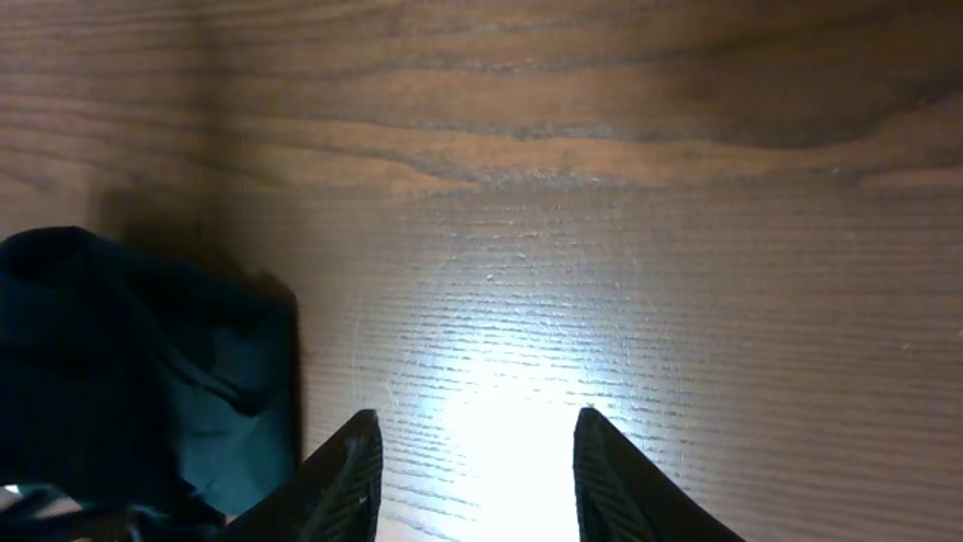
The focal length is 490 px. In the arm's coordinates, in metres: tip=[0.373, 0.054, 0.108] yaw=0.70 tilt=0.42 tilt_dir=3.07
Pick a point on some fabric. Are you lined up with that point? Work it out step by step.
Fabric: at (148, 351)
Where the gripper would land: (562, 314)
Offset right in the picture ≈ -0.189 m
Offset up in the picture ≈ -0.024 m
Picture right, in the arm's axes = (cos(yaw), sin(yaw)) = (cos(0.70), sin(0.70)) = (0.765, 0.644)
Picture up, in the arm's axes = (-sin(yaw), cos(yaw)) = (-0.644, 0.765)
Move = offset right × picture right + offset up × picture up = -0.189 × (0.765, 0.644) + (-0.024) × (-0.644, 0.765) = (-0.129, -0.140) m
New position = tip + move = (0.373, 0.054) + (-0.129, -0.140) = (0.244, -0.086) m
Distance to move = √((-0.129)² + (-0.140)²) = 0.190 m
Lined up (within 0.02 m)? 0.190 ≥ 0.02, so no
